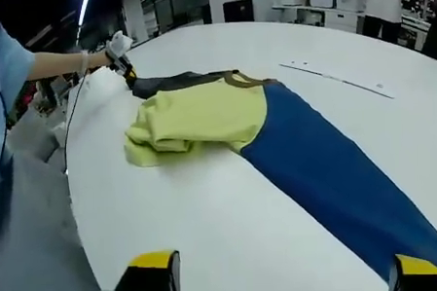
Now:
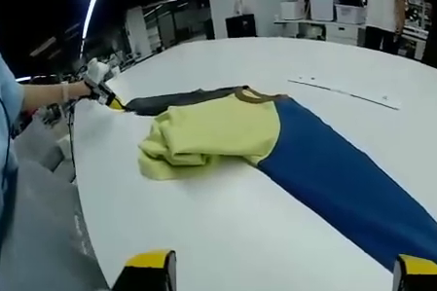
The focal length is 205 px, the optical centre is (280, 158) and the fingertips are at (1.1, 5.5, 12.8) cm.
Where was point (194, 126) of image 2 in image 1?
[179, 111]
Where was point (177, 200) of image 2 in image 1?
[161, 187]
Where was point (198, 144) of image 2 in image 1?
[181, 130]
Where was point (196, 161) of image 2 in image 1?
[178, 147]
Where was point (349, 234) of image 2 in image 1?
[334, 229]
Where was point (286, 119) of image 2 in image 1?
[273, 104]
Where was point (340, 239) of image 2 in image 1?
[324, 234]
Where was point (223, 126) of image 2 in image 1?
[208, 111]
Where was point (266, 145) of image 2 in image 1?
[250, 131]
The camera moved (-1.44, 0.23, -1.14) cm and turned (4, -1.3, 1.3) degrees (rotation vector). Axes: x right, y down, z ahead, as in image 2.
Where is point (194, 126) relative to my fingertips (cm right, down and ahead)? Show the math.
Same point in image 1: (179, 111)
Lens distortion: too large to triangulate
Depth by eye ~ 29.2 cm
Right of the camera ~ -13.3 cm
Down from the camera ~ -5.0 cm
From the fingertips = (right, down, depth) - fingertips = (-13.3, -5.0, 29.2) - (1.1, 5.5, 12.8) = (-14.4, -10.5, 16.4) cm
Between the fingers? no
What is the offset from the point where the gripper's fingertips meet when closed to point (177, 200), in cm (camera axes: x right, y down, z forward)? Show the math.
Same point in image 1: (161, 187)
Lens distortion: too large to triangulate
Depth by eye ~ 25.1 cm
Right of the camera ~ -14.1 cm
Down from the camera ~ 5.6 cm
From the fingertips = (right, down, depth) - fingertips = (-14.1, 5.6, 25.1) - (1.1, 5.5, 12.8) = (-15.2, 0.1, 12.3) cm
Between the fingers? no
